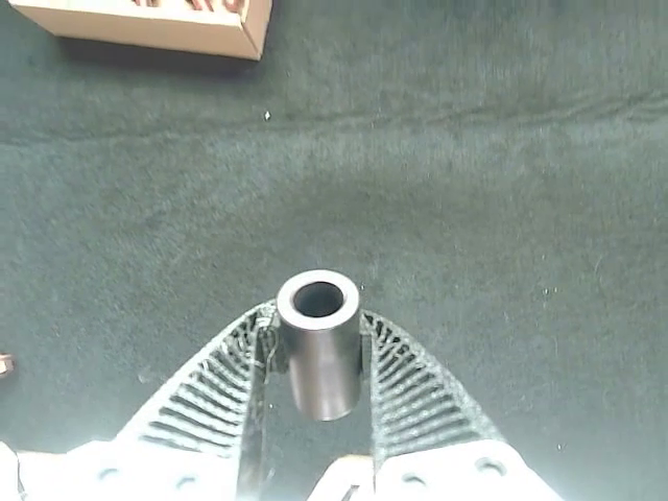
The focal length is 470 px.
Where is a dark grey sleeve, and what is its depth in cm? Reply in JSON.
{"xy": [318, 349], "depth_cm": 11.5}
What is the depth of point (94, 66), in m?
0.337
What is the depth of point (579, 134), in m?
0.289
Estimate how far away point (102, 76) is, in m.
0.336
